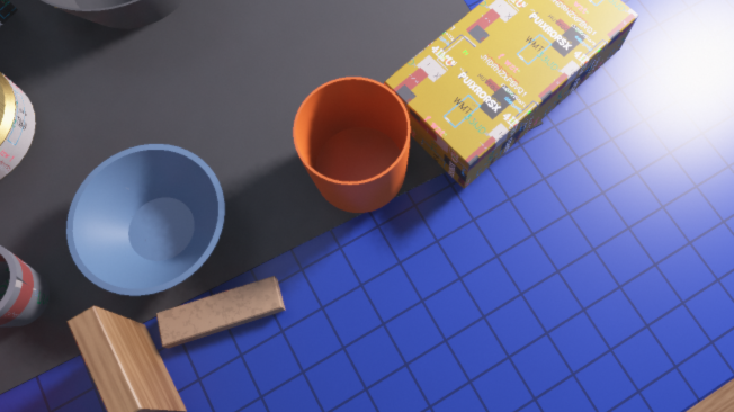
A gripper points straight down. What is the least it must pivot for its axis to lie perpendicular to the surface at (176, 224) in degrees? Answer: 0
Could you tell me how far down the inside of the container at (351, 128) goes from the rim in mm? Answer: 65
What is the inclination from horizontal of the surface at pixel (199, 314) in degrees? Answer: 0
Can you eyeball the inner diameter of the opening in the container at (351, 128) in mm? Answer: 65
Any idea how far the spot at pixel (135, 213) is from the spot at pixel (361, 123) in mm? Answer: 158
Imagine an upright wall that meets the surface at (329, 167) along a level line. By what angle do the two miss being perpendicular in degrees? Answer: 0
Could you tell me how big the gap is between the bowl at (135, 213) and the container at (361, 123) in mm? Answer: 53
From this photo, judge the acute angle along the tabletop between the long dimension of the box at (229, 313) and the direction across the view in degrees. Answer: 17
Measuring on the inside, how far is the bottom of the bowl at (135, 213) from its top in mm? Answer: 28
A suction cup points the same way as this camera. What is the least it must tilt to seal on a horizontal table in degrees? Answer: 17
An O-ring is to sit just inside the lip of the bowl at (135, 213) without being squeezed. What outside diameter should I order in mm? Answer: 88
